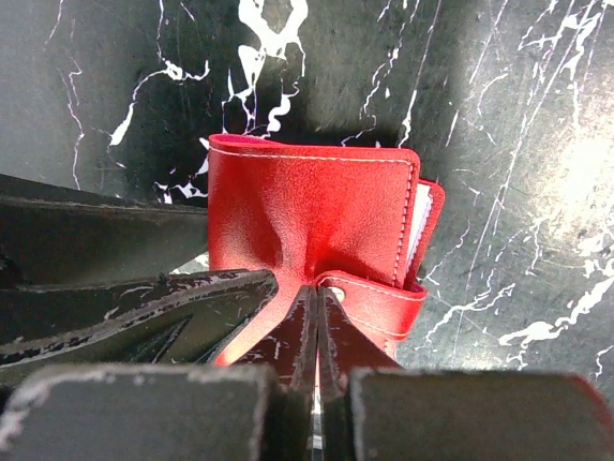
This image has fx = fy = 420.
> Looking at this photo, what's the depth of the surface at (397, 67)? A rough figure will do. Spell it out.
thirteen centimetres
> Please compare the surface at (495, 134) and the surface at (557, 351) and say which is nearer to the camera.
the surface at (495, 134)
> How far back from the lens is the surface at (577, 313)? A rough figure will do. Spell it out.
sixteen centimetres
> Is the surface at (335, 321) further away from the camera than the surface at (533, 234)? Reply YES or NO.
NO
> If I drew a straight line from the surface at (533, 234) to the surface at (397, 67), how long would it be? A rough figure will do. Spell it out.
eight centimetres
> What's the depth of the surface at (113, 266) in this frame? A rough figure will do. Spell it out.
fourteen centimetres
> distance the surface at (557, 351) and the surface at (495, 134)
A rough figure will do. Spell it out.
ten centimetres
